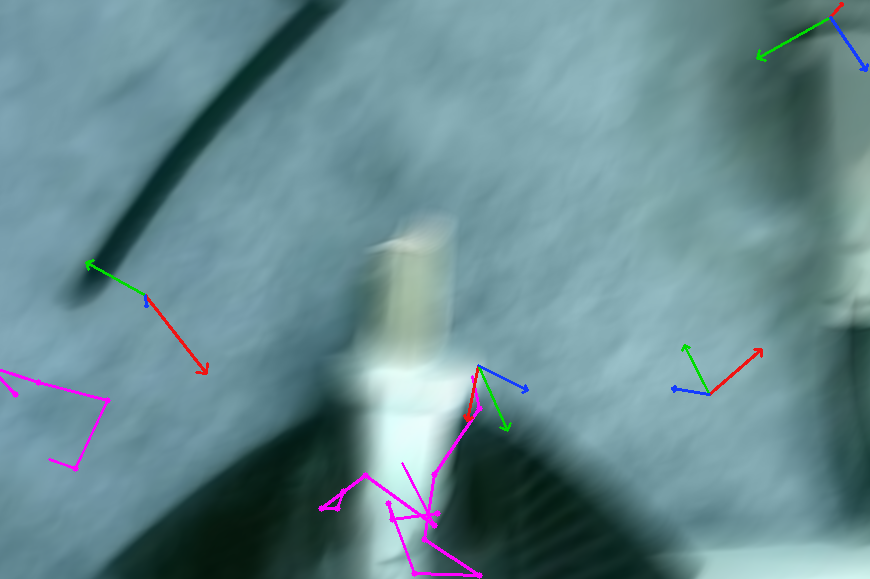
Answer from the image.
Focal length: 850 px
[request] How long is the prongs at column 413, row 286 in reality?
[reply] I'd put the prongs at column 413, row 286 at 1.6 cm.
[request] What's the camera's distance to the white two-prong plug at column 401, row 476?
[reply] 10.6 cm, roughly.
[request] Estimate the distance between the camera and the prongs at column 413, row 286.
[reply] About 10.6 cm.
